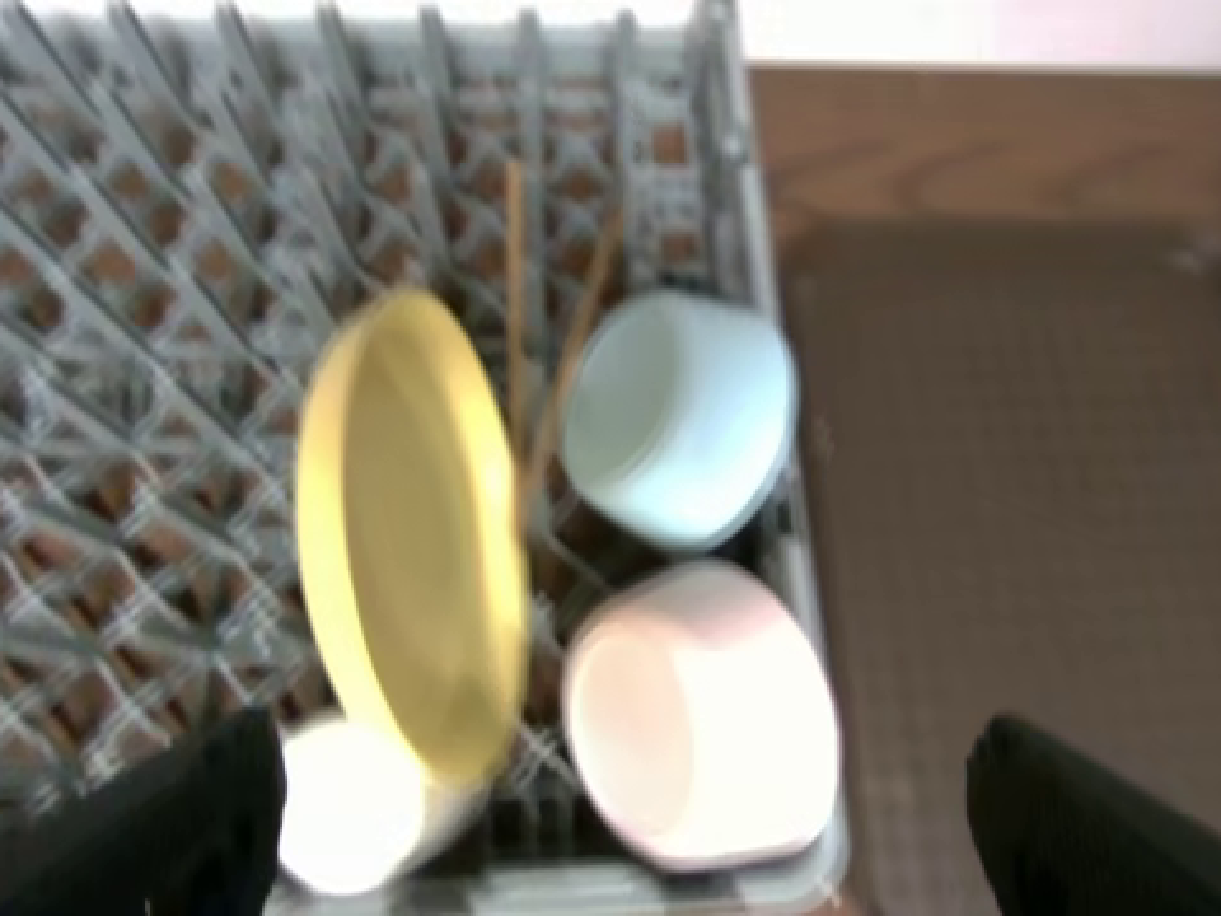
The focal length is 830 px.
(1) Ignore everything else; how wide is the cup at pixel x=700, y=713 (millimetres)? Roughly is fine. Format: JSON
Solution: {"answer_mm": 106}
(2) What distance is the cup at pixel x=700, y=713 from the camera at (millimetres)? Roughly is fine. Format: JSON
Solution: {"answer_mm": 287}
